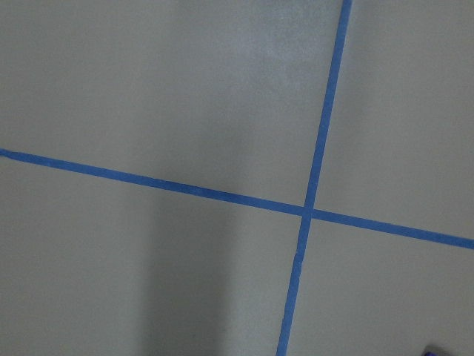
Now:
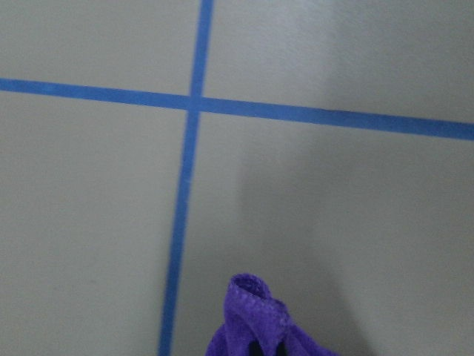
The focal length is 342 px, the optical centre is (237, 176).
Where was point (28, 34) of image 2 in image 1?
[179, 148]
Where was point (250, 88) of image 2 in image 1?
[343, 205]
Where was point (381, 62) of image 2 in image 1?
[423, 197]
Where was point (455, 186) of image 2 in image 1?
[462, 274]
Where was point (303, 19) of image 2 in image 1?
[378, 165]
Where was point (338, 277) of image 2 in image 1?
[395, 327]
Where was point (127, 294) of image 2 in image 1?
[251, 339]
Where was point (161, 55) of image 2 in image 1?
[283, 177]
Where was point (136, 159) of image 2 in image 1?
[261, 245]
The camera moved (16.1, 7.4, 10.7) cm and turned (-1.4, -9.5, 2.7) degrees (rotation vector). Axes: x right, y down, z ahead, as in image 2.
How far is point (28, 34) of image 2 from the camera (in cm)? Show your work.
In image 1: (179, 148)
Lens distortion: small
Without the rotation = (179, 148) rotated by (1.4, 9.5, -2.7) degrees = (235, 141)
Parallax in x = 235 - 28 = 207 px
Pixels from centre = 235 - 237 = -2 px
Depth = (focal length * move right - pixels from centre * move ahead) / parallax = (342 * 16.1 - (-2) * 10.7) / 207 = (5506.2 - (-21.4)) / 207 = 5527.6 / 207 = 26.7 cm
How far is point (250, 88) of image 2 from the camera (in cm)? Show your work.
In image 1: (343, 205)
Lens distortion: small
Without the rotation = (343, 205) rotated by (1.4, 9.5, -2.7) degrees = (410, 192)
Parallax in x = 410 - 250 = 160 px
Pixels from centre = 410 - 237 = 173 px
Depth = (focal length * move right - pixels from centre * move ahead) / parallax = (342 * 16.1 - 173 * 10.7) / 160 = (5506.2 - 1851.1) / 160 = 3655.1 / 160 = 22.8 cm
